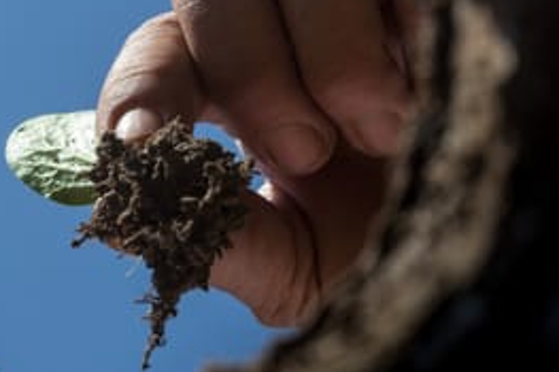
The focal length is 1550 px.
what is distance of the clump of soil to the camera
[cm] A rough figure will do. About 33 cm.
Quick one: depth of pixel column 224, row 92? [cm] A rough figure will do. I'd say 39 cm.
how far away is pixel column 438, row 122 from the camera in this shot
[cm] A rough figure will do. Estimated at 23 cm.
